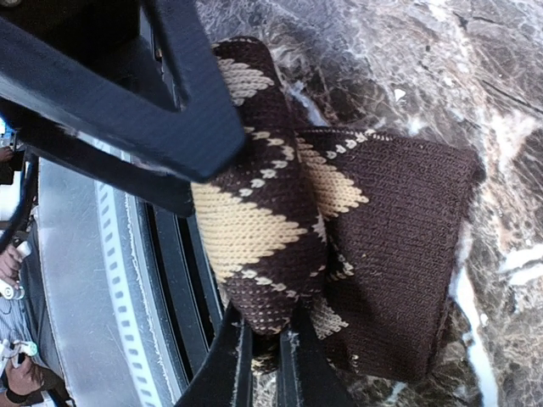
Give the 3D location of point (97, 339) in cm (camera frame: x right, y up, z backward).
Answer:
(-15.8, -13.0, -22.8)

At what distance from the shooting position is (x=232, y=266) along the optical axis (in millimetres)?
67

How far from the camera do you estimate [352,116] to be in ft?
0.289

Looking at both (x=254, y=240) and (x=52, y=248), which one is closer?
(x=254, y=240)

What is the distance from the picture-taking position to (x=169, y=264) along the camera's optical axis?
150mm

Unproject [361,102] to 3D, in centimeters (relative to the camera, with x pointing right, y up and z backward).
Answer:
(3.2, 3.3, -8.6)

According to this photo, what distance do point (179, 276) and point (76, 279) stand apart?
7.95 inches

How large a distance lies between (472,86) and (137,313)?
0.205m

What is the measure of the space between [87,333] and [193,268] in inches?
8.38

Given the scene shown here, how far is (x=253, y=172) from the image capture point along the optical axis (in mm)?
66

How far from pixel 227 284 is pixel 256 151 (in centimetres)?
3.3

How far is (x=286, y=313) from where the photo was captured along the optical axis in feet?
0.214

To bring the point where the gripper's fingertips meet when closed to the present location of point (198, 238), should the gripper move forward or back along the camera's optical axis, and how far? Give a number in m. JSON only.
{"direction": "forward", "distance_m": 0.055}

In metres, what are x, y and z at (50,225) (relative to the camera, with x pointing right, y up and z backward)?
(-0.326, -0.033, -0.364)

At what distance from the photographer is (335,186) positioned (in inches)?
3.17

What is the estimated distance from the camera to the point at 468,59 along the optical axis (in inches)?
2.49

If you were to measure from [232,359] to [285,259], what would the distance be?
0.025m

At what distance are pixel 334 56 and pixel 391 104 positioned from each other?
0.094ft

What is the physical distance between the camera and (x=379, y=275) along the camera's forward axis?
0.075 m

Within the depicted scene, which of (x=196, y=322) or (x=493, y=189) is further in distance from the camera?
(x=196, y=322)

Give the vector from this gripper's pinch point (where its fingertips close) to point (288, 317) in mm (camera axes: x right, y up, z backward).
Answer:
(5, 3, 15)

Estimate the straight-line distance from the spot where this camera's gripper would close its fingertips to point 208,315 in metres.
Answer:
0.065

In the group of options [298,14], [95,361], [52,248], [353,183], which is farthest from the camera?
[52,248]

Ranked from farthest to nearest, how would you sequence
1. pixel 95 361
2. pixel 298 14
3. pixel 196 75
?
pixel 95 361 → pixel 298 14 → pixel 196 75

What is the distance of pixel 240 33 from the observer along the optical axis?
0.121m

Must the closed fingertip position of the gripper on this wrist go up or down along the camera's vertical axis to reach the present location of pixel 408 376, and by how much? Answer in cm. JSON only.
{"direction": "down", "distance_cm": 2.2}

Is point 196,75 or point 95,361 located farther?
point 95,361
